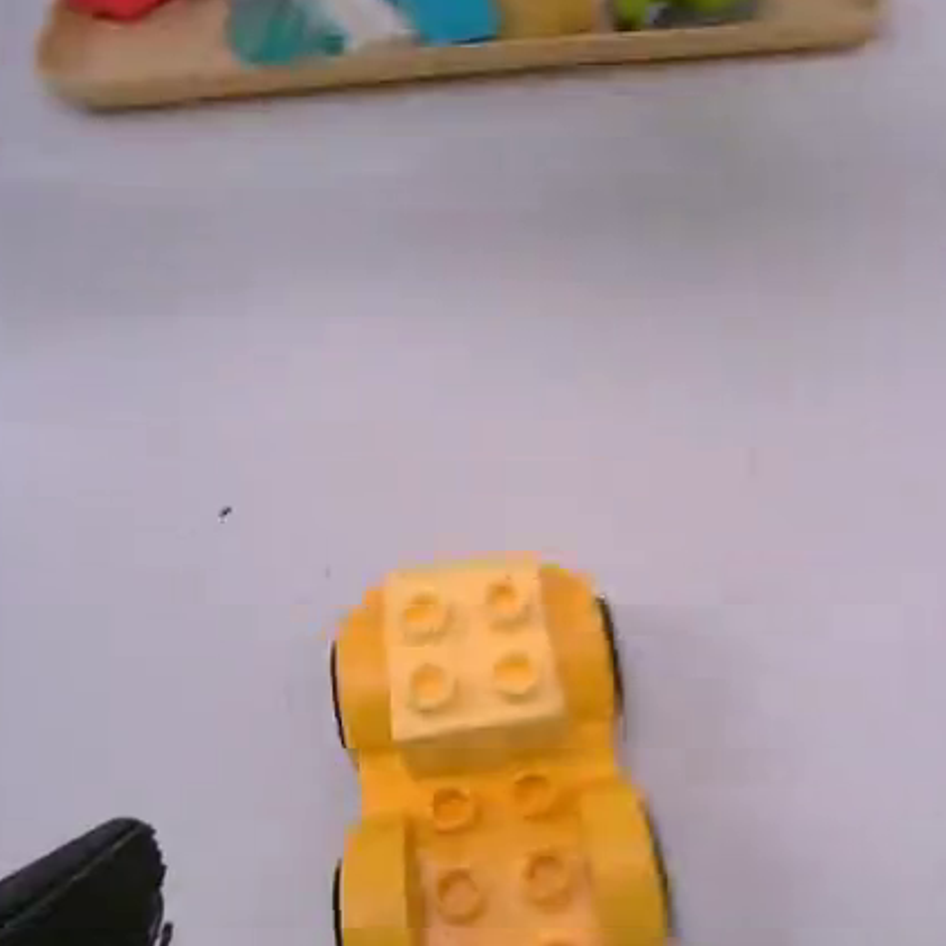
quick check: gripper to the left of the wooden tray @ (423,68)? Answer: nope
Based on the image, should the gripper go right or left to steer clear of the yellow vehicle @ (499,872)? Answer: right
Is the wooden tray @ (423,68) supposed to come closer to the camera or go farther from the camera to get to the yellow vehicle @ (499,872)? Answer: closer
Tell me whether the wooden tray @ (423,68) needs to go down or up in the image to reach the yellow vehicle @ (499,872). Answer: down
